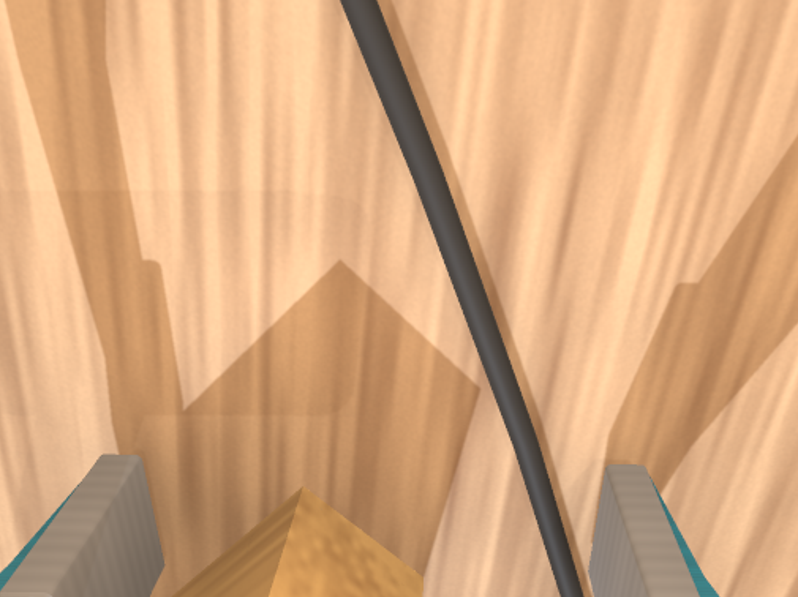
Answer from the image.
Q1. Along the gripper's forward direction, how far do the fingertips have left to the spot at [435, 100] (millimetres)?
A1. 5

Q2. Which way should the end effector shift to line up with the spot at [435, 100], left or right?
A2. right

